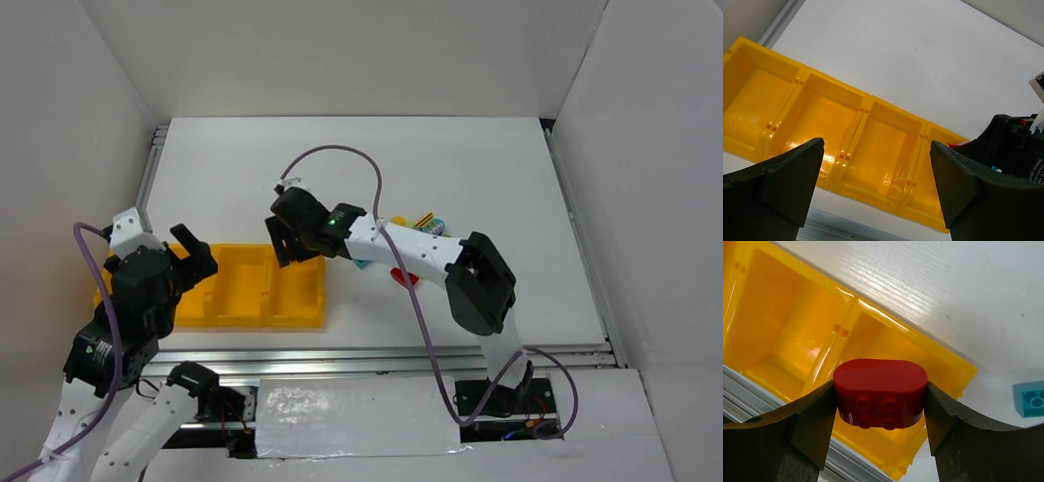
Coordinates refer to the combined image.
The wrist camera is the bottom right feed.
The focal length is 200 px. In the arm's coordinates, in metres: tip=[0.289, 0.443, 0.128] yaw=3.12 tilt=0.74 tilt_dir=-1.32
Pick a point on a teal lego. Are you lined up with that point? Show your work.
Teal lego: at (1030, 399)
Going straight down, the gripper lands at: (880, 385)
Error right in the picture ≈ 0.140 m
Error up in the picture ≈ -0.032 m
Picture right, in the arm's axes = (cos(yaw), sin(yaw)) = (cos(3.12), sin(3.12)) = (-1.000, 0.022)
Picture up, in the arm's axes = (-sin(yaw), cos(yaw)) = (-0.022, -1.000)
Move = error right × picture right + error up × picture up = 0.140 × (-1.000, 0.022) + (-0.032) × (-0.022, -1.000) = (-0.139, 0.035) m
Target = tip + move = (0.289, 0.443) + (-0.139, 0.035) = (0.150, 0.478) m
Length of the move = √((-0.139)² + 0.035²) = 0.143 m
Lined up (within 0.02 m)? 0.143 ≥ 0.02, so no
